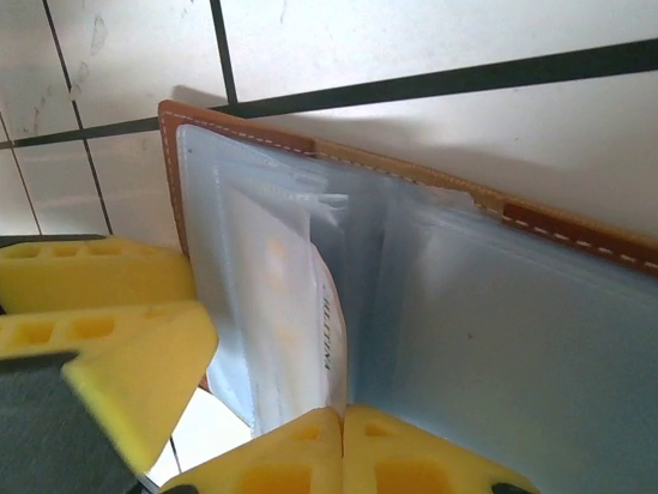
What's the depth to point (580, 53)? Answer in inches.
Around 2.6 inches

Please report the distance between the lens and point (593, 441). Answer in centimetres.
Around 7.5 centimetres

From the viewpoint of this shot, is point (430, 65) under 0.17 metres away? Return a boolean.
True

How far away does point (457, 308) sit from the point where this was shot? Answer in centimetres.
Around 8.6 centimetres

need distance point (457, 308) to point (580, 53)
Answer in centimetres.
Around 4.5 centimetres

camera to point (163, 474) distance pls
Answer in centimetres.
Around 25.7 centimetres

